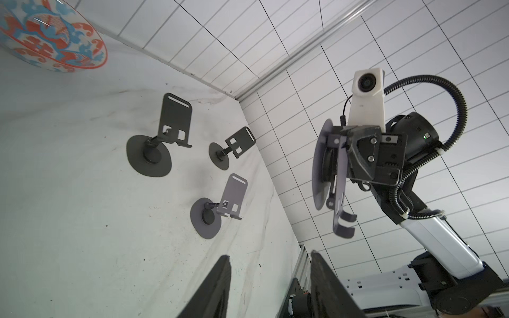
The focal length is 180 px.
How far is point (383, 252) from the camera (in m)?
0.678
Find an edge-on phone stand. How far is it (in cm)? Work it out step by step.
Pixel: (149, 158)
Endpoints: (137, 171), (190, 105)
Size in pixels = sqrt((190 - 137)**2 + (171 - 105)**2) = 85 px
Actual size ~ 14.6 cm
Distance = focal length * actual size / size in pixels = 180 * 14.6 / 85 = 30.9 cm
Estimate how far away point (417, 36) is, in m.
0.628
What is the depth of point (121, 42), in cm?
39.8
